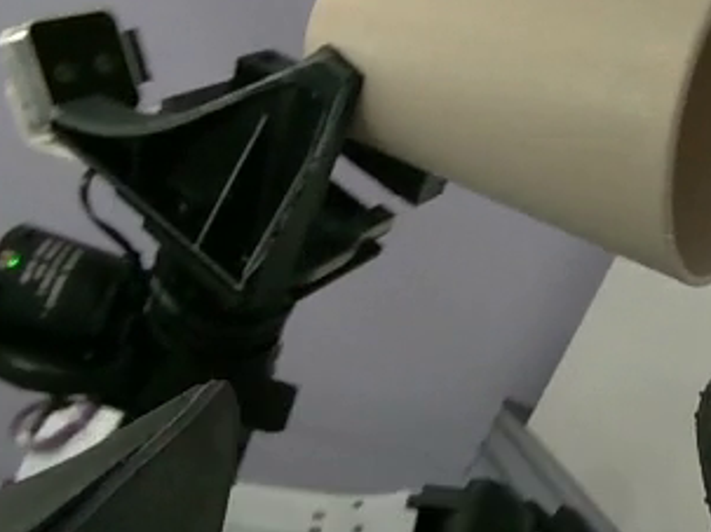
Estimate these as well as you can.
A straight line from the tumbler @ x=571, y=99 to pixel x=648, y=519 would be 49.8 centimeters long.
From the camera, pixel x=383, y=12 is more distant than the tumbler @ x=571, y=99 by 4.8 centimeters.
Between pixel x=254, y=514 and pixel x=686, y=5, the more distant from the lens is pixel x=254, y=514.
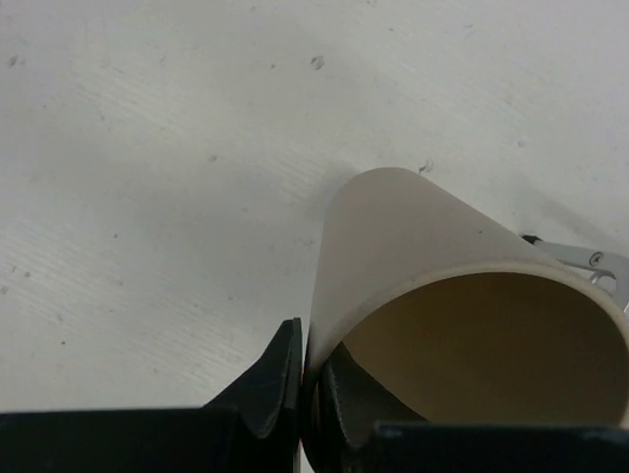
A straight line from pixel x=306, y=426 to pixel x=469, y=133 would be 23.6 centimeters long.
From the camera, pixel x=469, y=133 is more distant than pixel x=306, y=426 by 19.0 centimeters.
